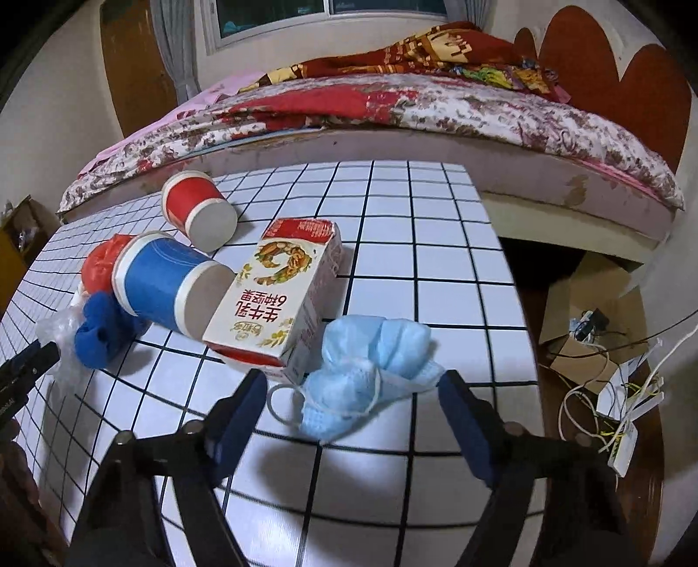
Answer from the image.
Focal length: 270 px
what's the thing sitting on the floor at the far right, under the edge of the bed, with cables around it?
it's an open cardboard box.
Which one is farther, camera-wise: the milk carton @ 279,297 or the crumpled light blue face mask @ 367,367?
milk carton
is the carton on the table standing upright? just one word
no
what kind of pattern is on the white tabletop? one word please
grid
